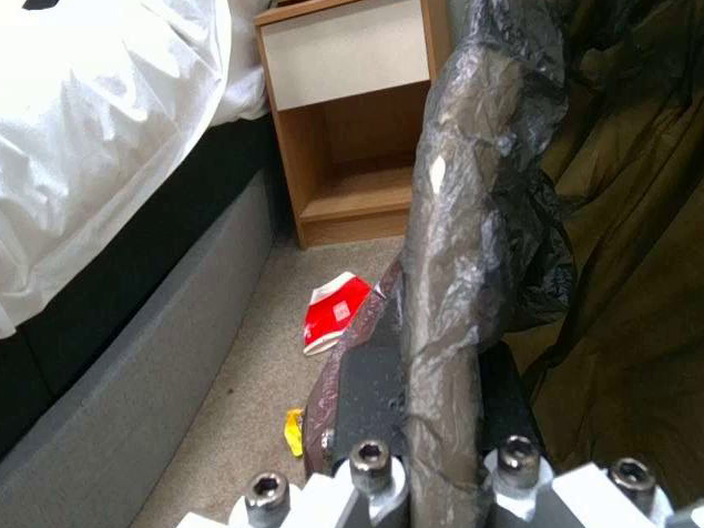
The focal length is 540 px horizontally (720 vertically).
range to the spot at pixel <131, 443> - 34.6 inches
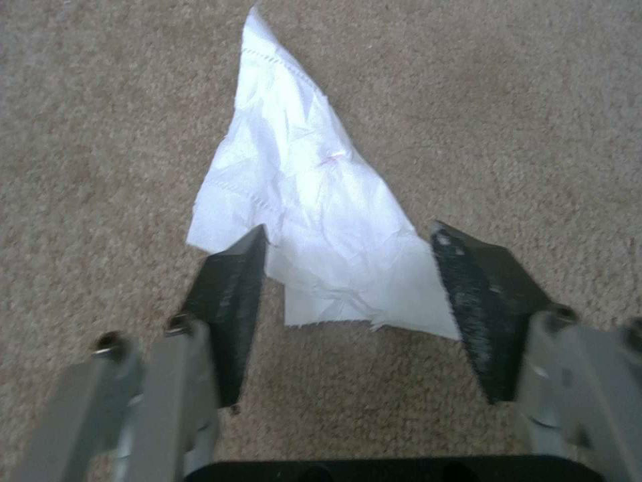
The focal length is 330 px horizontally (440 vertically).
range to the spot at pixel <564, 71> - 7.5 inches
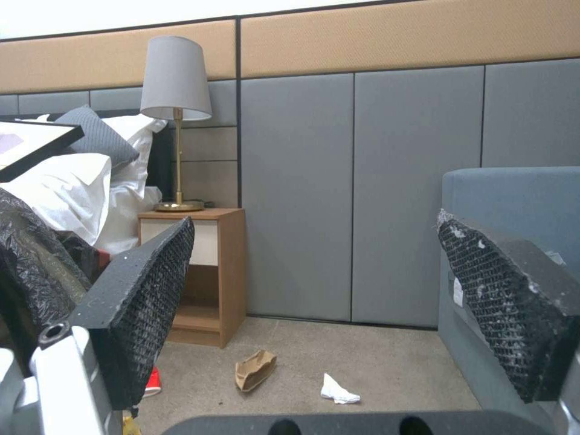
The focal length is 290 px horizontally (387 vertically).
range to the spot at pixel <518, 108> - 44.9 inches
